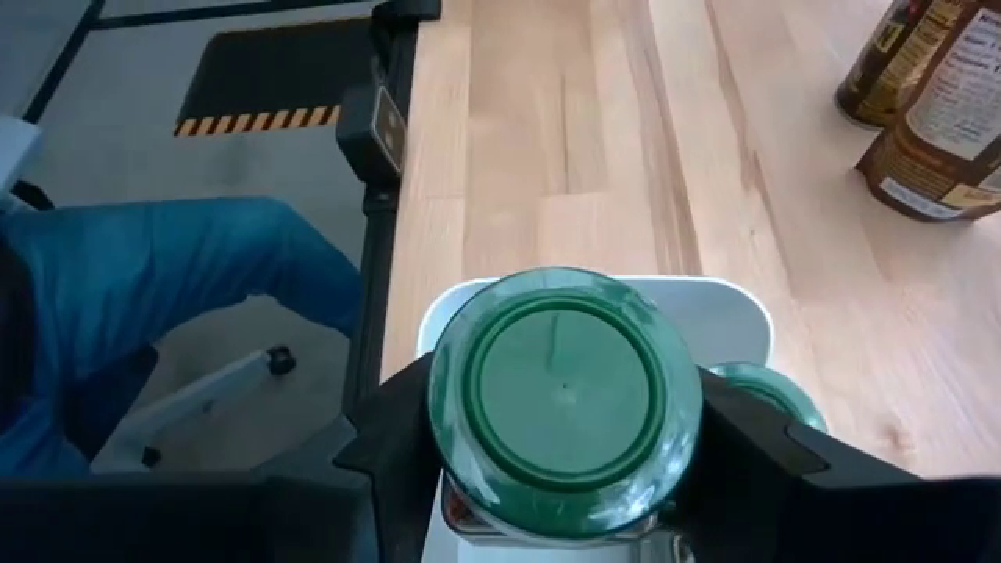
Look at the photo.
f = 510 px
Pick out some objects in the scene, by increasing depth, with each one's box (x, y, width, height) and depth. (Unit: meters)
1. white plastic tray: [416, 275, 357, 288], 0.210 m
2. office chair: [0, 116, 296, 356], 0.644 m
3. black floor mat: [174, 17, 200, 119], 1.589 m

